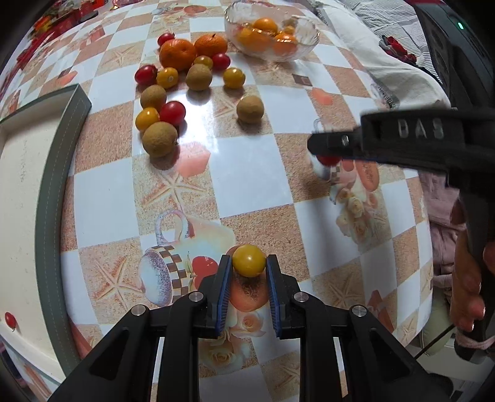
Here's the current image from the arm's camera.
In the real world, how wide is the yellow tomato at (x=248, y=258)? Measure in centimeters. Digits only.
2.2
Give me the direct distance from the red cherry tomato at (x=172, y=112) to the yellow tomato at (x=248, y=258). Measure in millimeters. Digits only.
124
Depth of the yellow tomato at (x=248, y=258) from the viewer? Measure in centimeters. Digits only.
11.4
